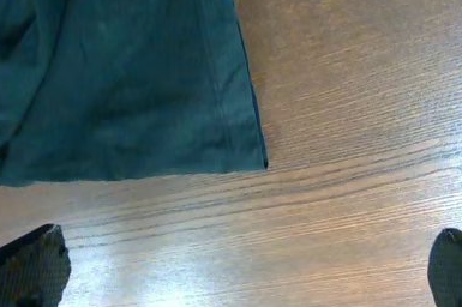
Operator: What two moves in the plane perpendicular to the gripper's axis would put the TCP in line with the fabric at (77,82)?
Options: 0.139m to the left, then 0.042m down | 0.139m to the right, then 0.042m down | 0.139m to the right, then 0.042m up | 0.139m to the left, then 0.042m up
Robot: 0.139m to the left, then 0.042m down
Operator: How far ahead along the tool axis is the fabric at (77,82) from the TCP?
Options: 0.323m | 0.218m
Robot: 0.218m
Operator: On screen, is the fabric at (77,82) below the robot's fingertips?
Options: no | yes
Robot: no
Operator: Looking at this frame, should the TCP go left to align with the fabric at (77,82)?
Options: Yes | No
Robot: Yes
